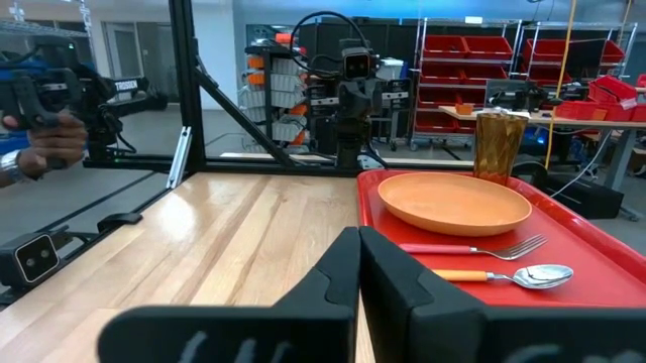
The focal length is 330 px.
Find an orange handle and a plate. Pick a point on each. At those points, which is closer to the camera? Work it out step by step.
Orange handle: at (469, 275), depth: about 38.2 cm
Plate: at (454, 205), depth: about 58.1 cm
Compare the depths: 38.2 < 58.1
Answer: orange handle
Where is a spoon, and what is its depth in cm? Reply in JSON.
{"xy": [541, 276], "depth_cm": 37.0}
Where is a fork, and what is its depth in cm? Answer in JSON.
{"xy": [521, 248], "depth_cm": 45.3}
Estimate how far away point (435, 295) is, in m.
0.061
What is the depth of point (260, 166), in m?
0.766
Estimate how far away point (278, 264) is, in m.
0.417
